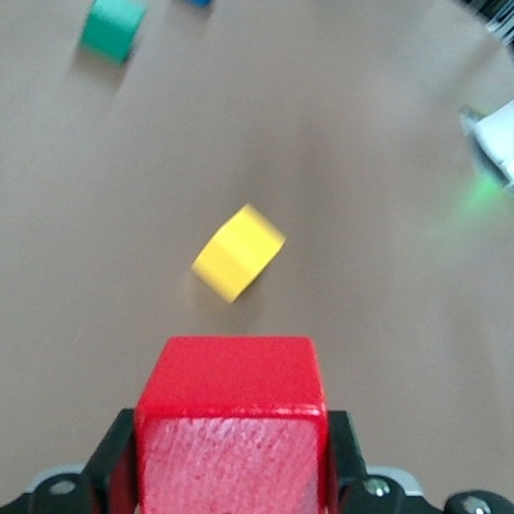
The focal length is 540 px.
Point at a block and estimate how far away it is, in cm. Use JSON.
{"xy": [229, 412], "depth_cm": 14.1}
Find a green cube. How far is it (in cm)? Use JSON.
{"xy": [118, 11], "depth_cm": 55.6}
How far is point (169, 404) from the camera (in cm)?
14.2
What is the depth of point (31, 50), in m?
0.536
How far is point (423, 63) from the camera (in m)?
1.087
